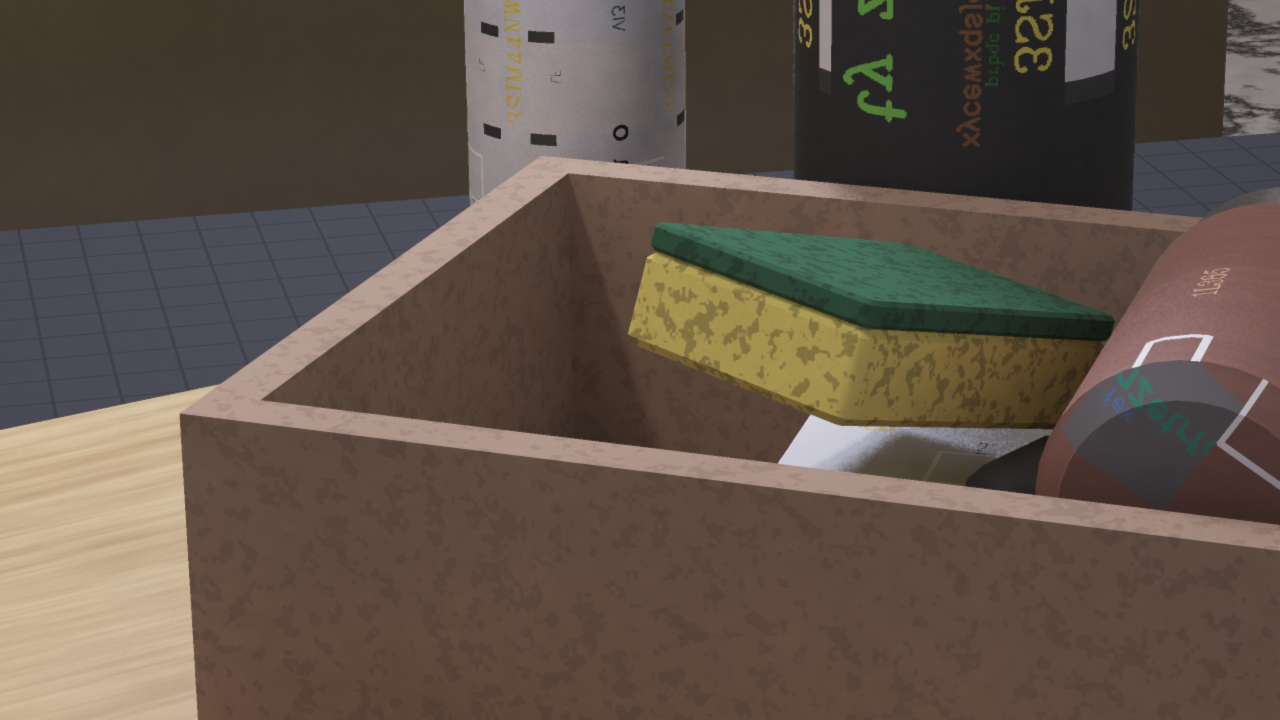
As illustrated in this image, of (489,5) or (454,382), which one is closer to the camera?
(454,382)

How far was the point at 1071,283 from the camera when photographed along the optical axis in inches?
33.53

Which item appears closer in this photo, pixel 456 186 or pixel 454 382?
pixel 454 382

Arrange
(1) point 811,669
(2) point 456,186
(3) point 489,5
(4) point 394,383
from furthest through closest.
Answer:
(2) point 456,186 → (3) point 489,5 → (4) point 394,383 → (1) point 811,669

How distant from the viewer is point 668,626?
704 millimetres

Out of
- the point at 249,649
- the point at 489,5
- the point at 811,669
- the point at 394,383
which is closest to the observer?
the point at 811,669

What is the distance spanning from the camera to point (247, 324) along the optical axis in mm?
1014

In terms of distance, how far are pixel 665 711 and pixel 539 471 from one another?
0.055 meters

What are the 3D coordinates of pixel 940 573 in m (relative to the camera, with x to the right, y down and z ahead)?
(0.058, 0.041, 0.679)

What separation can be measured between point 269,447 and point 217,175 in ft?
1.761

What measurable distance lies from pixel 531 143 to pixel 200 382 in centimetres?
11.3

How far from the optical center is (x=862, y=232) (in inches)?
34.12

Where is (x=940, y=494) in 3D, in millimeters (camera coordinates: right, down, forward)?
(58, 26, 681)

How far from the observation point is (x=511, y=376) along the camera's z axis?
868mm

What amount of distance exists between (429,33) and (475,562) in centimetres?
55.8

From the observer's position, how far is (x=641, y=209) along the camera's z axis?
0.886 meters

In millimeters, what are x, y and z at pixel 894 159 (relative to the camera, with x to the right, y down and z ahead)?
(63, -50, 874)

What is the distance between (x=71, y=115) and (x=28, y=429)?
0.316 m

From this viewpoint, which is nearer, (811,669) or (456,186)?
(811,669)

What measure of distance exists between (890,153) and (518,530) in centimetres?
20.5

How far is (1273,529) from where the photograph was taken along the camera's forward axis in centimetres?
66.2

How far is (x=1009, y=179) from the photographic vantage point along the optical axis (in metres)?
0.871

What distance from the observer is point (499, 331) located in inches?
33.77
